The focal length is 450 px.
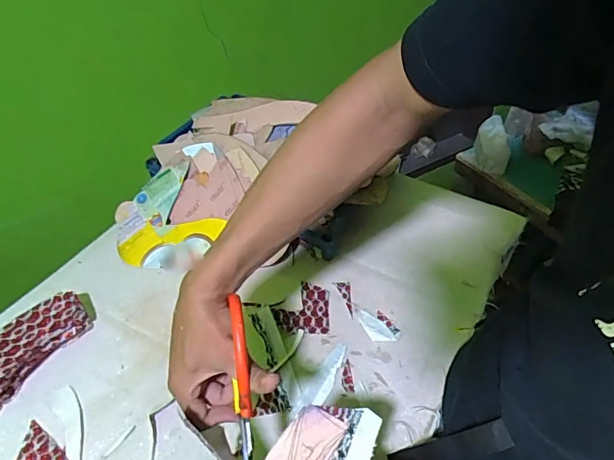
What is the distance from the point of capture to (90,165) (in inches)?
37.42

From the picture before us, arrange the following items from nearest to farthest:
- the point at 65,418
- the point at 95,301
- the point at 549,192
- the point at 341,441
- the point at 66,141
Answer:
the point at 341,441
the point at 65,418
the point at 95,301
the point at 66,141
the point at 549,192

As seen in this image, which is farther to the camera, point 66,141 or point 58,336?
point 66,141

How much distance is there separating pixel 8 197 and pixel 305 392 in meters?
0.741

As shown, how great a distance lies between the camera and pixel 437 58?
0.305 m

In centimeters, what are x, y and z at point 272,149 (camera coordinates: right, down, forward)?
(-5.3, -12.8, 71.9)

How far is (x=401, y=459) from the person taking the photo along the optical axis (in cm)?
50.9

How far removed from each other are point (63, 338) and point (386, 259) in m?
0.478

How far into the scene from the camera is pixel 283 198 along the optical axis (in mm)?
389

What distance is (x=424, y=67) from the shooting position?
31.3 centimetres

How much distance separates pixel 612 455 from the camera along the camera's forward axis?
9.54 inches

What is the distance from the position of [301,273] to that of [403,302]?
6.52 inches

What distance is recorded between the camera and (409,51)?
323mm

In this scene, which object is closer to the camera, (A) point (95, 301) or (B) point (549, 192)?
(A) point (95, 301)

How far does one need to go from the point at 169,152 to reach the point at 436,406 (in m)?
0.576

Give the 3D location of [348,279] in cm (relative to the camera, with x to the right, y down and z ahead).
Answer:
(6.7, 7.9, 70.2)

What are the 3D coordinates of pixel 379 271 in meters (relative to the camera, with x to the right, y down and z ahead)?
(0.119, 0.068, 0.721)

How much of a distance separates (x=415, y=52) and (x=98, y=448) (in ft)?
1.747

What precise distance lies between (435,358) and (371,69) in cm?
41.4

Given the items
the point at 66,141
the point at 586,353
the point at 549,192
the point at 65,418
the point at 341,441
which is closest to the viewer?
the point at 586,353

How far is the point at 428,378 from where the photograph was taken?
584 mm

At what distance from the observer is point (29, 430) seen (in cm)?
53.5

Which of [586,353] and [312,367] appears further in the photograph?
[312,367]
